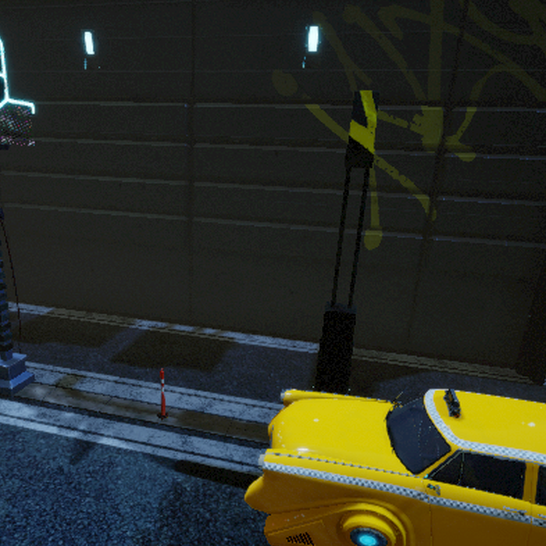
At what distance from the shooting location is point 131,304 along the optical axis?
13018 mm

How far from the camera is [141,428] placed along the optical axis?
762cm

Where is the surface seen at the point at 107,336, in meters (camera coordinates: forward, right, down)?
(11.43, -4.45, 1.74)

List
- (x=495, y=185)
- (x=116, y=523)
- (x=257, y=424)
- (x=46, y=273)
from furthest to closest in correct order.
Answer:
(x=46, y=273)
(x=495, y=185)
(x=257, y=424)
(x=116, y=523)

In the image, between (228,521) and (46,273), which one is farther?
(46,273)

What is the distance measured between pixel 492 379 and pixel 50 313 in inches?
475

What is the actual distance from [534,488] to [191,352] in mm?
8024

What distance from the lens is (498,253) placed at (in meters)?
10.8

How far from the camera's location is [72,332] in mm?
11519

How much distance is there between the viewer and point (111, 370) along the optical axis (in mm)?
9621

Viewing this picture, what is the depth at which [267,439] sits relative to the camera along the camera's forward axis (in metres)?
7.57

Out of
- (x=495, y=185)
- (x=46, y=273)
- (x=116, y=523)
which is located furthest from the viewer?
(x=46, y=273)

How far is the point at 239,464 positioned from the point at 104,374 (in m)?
4.15

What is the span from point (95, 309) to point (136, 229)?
10.4 feet

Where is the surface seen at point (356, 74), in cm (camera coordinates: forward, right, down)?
(1072, 183, -447)

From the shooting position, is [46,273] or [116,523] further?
[46,273]

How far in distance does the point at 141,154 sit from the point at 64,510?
8836 mm

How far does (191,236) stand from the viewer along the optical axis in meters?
12.4

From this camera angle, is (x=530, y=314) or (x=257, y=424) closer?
(x=257, y=424)

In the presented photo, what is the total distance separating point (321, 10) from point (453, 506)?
10236 millimetres

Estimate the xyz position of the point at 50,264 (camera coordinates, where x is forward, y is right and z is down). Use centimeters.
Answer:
(1319, -688, -22)

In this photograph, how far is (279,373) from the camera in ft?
33.4

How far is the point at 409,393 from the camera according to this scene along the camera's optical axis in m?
9.71
